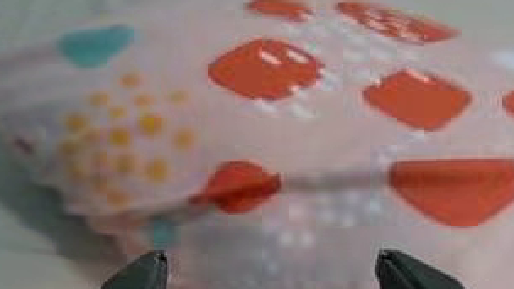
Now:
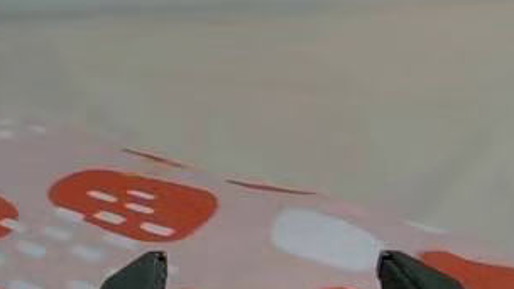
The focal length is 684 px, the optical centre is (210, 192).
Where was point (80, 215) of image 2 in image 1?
[355, 21]
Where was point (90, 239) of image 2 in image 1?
[360, 33]
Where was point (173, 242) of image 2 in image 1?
[419, 45]
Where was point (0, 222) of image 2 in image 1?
[299, 14]
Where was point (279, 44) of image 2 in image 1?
out of view
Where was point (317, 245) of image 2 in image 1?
out of view
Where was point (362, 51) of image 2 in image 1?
out of view
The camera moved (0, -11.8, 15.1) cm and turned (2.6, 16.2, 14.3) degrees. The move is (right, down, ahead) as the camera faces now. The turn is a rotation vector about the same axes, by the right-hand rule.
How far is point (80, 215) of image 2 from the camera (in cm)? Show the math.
Match in image 1: (355, 21)
Lens distortion: small
Corrected for the turn = (355, 21) rotated by (-2.6, -16.2, -14.3) degrees = (119, 49)
Parallax in y = 49 - 215 = -166 px
Pixels from centre = 49 - 192 = -143 px
Depth = (focal length · move down - pixels from centre · move ahead) / parallax = (684 · (-11.8) - (-143) · 15.1) / (-166) = (-8071.2 - (-2159.3)) / (-166) = -5911.9 / (-166) = 35.6 cm
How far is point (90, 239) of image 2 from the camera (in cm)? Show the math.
Match in image 1: (360, 33)
Lens distortion: small
Corrected for the turn = (360, 33) rotated by (-2.6, -16.2, -14.3) degrees = (127, 60)
Parallax in y = 60 - 239 = -179 px
Pixels from centre = 60 - 192 = -132 px
Depth = (focal length · move down - pixels from centre · move ahead) / parallax = (684 · (-11.8) - (-132) · 15.1) / (-179) = (-8071.2 - (-1993.2)) / (-179) = -6078 / (-179) = 34.0 cm
